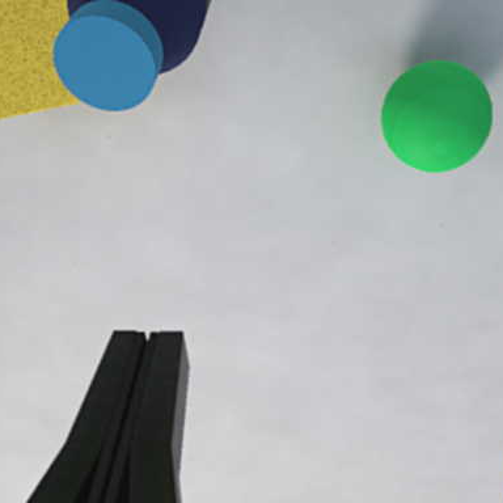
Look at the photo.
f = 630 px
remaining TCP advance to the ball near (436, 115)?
~18.7 cm
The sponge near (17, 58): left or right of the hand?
left
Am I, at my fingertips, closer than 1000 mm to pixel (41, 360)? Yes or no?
yes
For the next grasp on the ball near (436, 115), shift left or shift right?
right
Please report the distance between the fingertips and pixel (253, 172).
~26.5 cm
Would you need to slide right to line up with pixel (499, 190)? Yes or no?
yes
